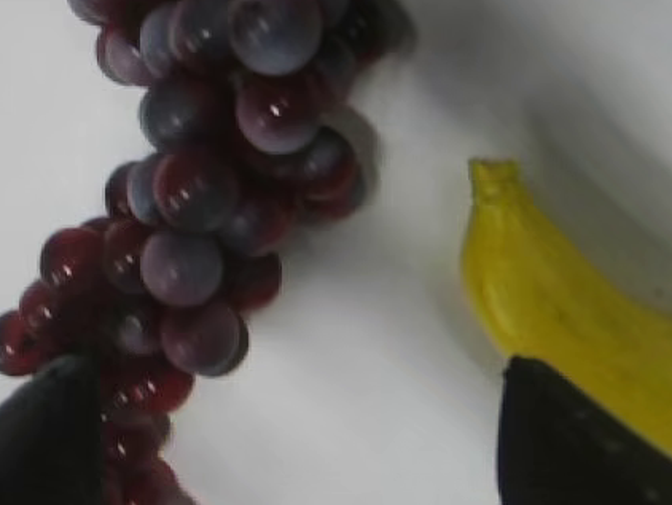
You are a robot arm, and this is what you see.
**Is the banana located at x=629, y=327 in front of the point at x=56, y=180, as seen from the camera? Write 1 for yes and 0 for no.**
1

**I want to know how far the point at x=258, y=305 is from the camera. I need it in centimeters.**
20.4 cm

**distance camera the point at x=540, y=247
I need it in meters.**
0.202 m

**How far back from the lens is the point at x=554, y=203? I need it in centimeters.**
22.4 cm

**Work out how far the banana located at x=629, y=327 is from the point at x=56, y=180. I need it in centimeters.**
16.7 cm

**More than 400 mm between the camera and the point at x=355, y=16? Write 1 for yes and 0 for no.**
0

